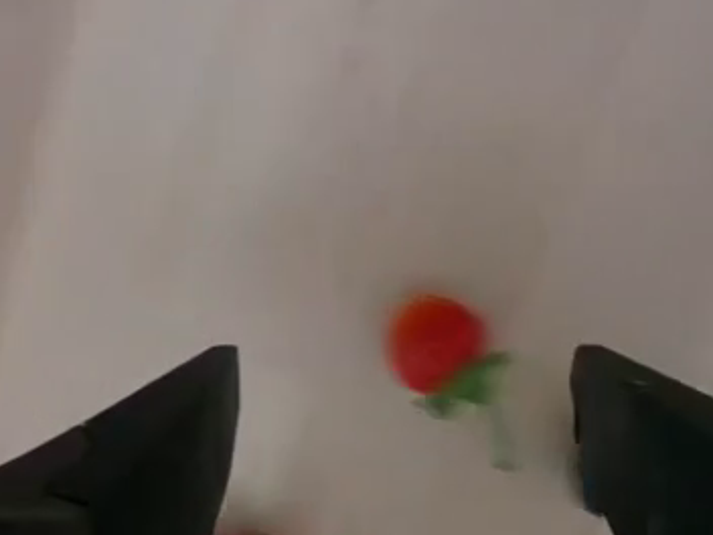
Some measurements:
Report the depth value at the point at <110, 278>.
Around 18.2 cm.

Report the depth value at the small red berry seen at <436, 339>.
Around 17.2 cm.

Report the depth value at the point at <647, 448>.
Around 7.5 cm.

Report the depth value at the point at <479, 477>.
Around 18.9 cm.

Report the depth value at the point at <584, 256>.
Around 17.8 cm.

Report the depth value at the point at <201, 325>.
Around 18.3 cm.

